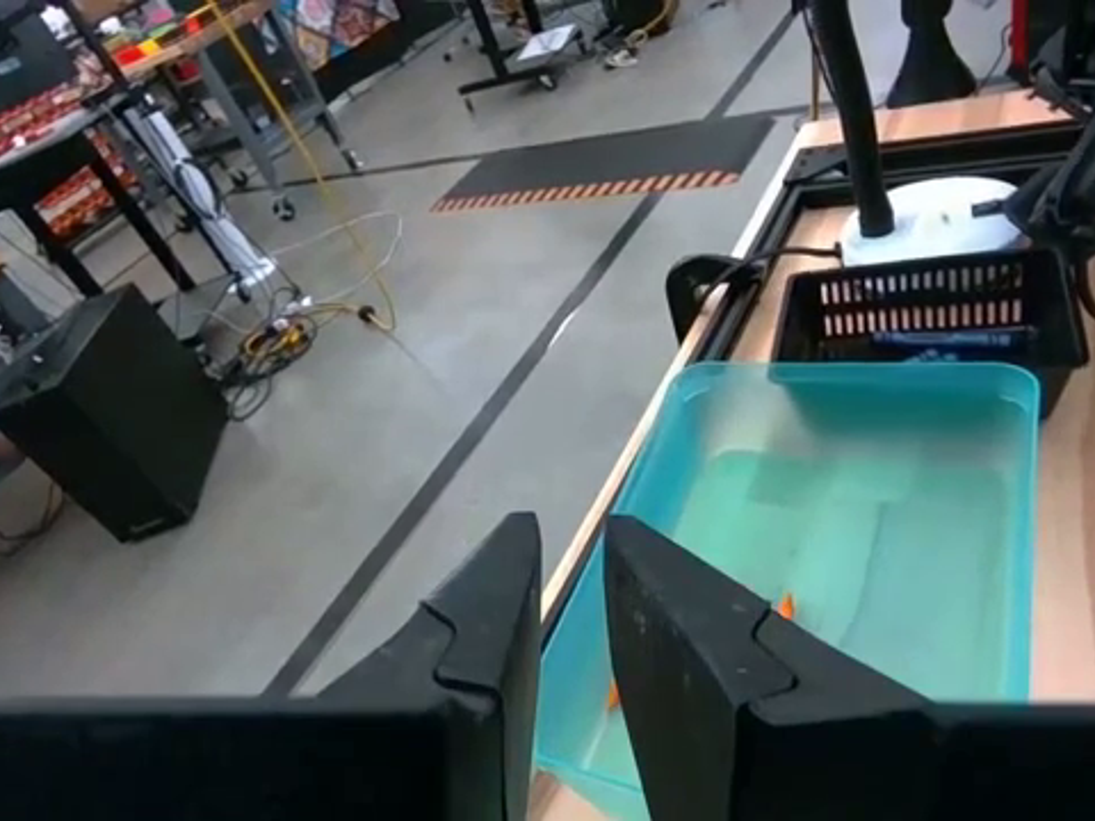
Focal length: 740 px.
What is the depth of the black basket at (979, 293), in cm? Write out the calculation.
True size ≈ 17.3 cm
Opposite edges: (793, 279), (1087, 343)
Apparent size = √((1087 − 793)² + (343 − 279)²) = 301 px
Depth = focal length × true size / apparent size = 740 × 17.3 / 301 = 42.5 cm
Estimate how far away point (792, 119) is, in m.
2.698
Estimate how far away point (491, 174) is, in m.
3.437
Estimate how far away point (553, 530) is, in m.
1.662
